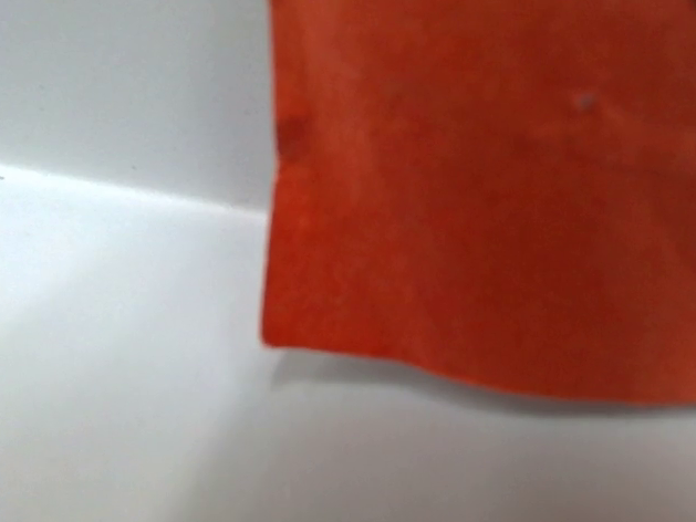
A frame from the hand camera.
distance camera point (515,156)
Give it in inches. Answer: 1.6 in
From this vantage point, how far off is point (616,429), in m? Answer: 0.032 m
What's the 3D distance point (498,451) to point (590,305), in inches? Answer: 0.7 in
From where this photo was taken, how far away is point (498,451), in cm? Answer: 3.1 cm
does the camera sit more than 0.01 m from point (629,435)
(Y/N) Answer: Y
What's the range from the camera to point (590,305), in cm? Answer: 4.2 cm
